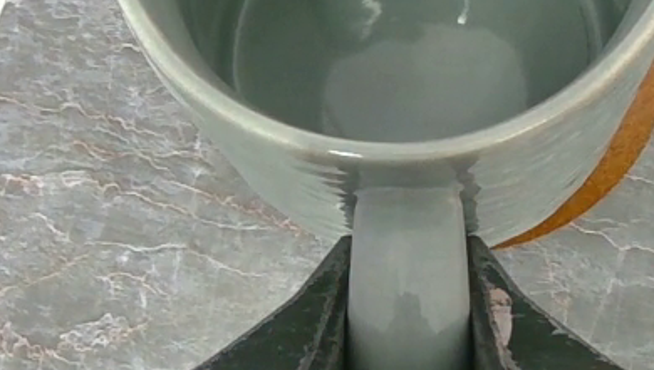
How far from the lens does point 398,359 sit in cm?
10.7

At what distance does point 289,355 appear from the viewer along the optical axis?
8.9 cm

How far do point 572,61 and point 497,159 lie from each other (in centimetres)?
6.1

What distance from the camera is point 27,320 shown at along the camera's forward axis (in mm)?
222

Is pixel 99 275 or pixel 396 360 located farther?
pixel 99 275

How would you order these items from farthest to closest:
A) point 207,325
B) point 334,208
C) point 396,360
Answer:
point 207,325
point 334,208
point 396,360

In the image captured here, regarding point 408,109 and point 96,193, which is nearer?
point 408,109

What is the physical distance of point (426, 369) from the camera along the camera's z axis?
4.18 inches

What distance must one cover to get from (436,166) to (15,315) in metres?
0.159

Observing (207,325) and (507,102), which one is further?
(207,325)

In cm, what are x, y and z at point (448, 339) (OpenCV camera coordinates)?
(1.8, 2.3, 10.6)

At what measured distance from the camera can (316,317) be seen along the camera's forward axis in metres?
0.102

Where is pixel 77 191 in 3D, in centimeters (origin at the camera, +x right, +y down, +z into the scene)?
(-7.1, 0.2, 22.1)

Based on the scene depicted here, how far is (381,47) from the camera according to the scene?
0.172 metres

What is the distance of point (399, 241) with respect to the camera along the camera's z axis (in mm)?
113

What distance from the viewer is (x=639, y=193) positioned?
0.188m

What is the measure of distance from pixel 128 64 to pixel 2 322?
8.3 cm

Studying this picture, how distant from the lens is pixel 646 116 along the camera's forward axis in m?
0.185

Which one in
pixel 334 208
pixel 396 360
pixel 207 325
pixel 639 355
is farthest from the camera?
pixel 207 325

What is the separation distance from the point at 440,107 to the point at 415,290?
7.0 centimetres

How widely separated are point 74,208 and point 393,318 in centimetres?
14.1

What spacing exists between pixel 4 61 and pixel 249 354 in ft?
0.564

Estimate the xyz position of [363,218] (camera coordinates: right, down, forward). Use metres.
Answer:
(0.006, 0.005, 0.117)
